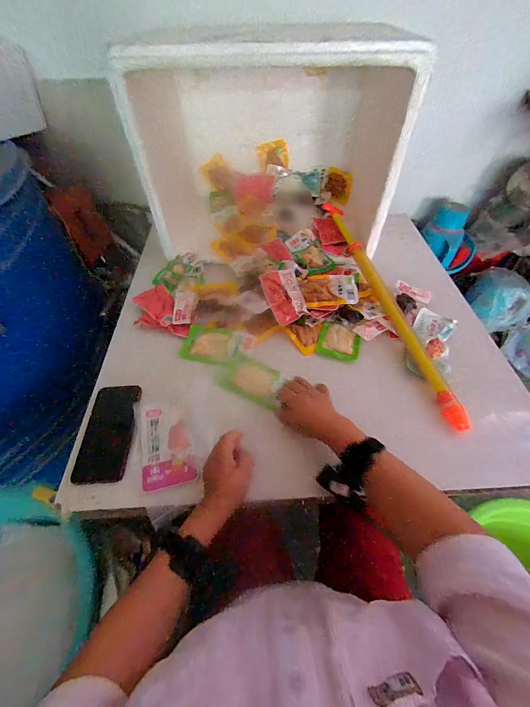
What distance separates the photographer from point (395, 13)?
34.35 inches

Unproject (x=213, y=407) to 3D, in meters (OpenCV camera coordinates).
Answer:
(-0.089, 0.093, 0.501)

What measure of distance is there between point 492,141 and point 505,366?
33.15 inches

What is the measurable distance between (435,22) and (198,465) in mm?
1380

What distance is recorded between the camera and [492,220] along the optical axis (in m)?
0.983

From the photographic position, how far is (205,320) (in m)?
0.605

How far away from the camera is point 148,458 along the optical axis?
0.452m

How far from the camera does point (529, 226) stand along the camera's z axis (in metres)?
0.933

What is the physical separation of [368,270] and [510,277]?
2.391ft

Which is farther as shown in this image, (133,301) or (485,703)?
(133,301)

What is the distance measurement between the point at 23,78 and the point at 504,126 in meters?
1.376

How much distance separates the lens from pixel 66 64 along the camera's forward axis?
2.537ft

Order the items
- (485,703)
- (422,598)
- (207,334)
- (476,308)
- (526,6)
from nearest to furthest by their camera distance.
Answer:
(485,703)
(422,598)
(207,334)
(526,6)
(476,308)

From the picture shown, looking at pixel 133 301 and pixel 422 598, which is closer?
pixel 422 598

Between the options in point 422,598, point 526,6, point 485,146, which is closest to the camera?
point 422,598

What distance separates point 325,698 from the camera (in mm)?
193

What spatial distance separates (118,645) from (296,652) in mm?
174

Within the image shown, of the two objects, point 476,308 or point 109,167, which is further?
point 476,308

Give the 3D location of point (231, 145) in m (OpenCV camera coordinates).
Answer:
(-0.092, -0.568, 0.784)

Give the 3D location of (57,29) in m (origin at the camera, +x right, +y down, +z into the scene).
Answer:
(-0.526, -0.823, 0.729)

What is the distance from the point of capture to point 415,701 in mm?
186

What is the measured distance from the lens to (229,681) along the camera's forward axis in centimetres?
20.9

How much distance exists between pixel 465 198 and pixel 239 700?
55.45 inches
